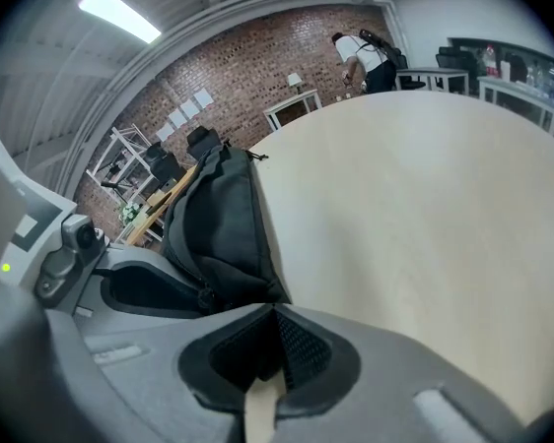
Check: the point at 286,226 nearer than 3 inches to camera? Reply YES or NO.
NO.
Guess how far the point at 261,117 is from the lens. Report lengths in inches.
92.6 inches.
How far back from the lens is the point at 359,163 in inches?
8.0 inches.
How much distance separates the camera from the point at 278,255 in inches?
6.3 inches.
depth of the point at 370,216
Report lengths in inches.
5.5 inches.
What's the depth to the point at 333,281 in inches?
4.5 inches.
